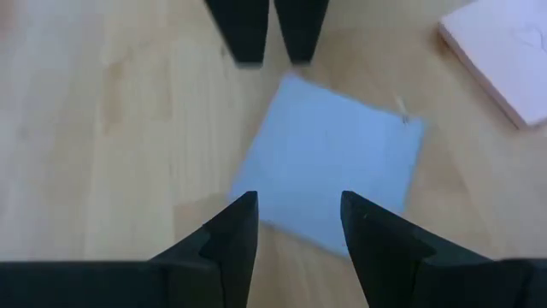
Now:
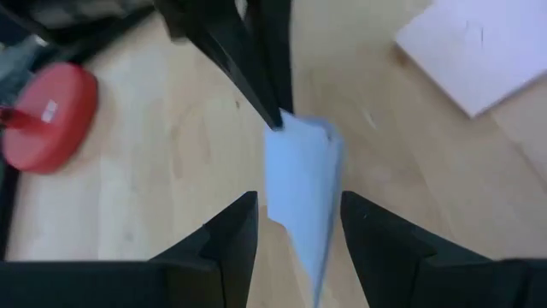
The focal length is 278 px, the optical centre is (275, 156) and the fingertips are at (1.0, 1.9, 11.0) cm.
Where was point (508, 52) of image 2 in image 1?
out of view
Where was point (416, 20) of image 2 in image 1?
[468, 8]
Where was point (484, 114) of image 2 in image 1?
[537, 126]
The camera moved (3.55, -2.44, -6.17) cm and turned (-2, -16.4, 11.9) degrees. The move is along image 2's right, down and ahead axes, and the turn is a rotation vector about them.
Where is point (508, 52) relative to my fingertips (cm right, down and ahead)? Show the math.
Same point in image 1: out of view, so can't triangulate
Estimated depth ≈ 15.0 cm
Right of the camera ≈ 12.7 cm
Down from the camera ≈ -5.7 cm
Offset = (right, down, depth) − fingertips = (12.7, -5.7, 15.0) − (1.0, 1.9, 11.0) = (11.7, -7.6, 4.0) cm
Is that point where the fingertips would close? no
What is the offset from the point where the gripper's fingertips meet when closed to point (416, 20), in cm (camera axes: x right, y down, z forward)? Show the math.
Same point in image 1: (468, 8)
Lens distortion: small
Without the rotation = (468, 8) rotated by (2, 16.4, -11.9) degrees = (574, -108)
Parallax in x = 574 − 416 = 158 px
Pixels from centre = 574 − 275 = 299 px
Depth = (focal length × move right − pixels from centre × move ahead) ÷ parallax = (278 × 3.55 − 299 × (-6.17)) ÷ 158 = (986.9 − (-1844.83)) ÷ 158 = 2831.73 ÷ 158 = 17.9 cm
Right of the camera ≈ 9.2 cm
Down from the camera ≈ -8.9 cm
Offset = (right, down, depth) − fingertips = (9.2, -8.9, 17.9) − (1.0, 1.9, 11.0) = (8.2, -10.8, 6.9) cm
Is that point where the fingertips would close? no
